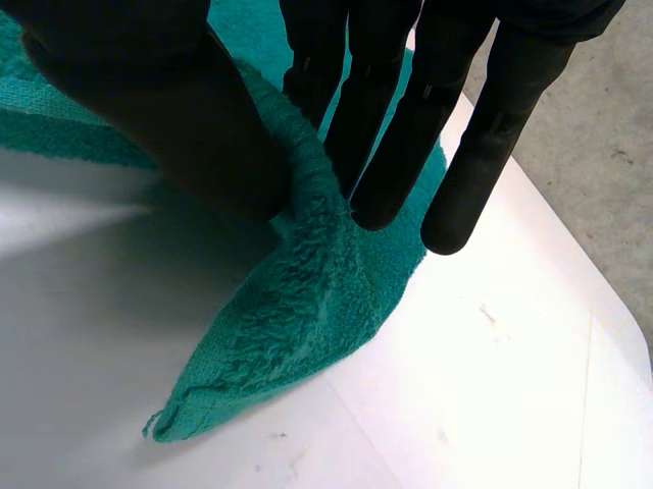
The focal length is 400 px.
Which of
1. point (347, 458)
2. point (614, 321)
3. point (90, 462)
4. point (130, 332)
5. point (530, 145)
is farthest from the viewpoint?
point (530, 145)

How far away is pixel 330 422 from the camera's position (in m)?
0.162

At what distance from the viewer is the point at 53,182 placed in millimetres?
141

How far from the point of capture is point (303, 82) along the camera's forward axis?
0.129 m

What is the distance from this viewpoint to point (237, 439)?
0.136 meters

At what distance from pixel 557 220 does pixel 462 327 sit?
0.411 m

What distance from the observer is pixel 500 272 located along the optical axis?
340 mm

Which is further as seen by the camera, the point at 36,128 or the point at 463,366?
the point at 463,366

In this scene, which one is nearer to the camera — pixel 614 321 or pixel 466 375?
pixel 466 375

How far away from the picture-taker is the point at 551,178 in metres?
0.581

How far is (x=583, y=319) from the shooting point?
1.370 ft

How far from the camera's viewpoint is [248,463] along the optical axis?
0.441ft

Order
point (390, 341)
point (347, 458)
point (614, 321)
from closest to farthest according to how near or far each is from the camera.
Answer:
point (347, 458) < point (390, 341) < point (614, 321)

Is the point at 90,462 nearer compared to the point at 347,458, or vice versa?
the point at 90,462

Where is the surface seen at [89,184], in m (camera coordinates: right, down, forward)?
(-0.087, -0.021, 0.149)

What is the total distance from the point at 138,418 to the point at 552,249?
1.614 feet

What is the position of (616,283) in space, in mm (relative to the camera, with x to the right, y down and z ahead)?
(426, 62, 578)

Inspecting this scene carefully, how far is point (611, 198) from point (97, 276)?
63.3 cm

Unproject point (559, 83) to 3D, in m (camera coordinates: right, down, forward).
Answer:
(0.320, -0.215, 0.539)

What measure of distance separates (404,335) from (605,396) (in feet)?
0.844

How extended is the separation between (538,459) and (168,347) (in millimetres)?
227

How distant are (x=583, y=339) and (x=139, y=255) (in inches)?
16.11

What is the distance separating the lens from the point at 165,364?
0.134 m
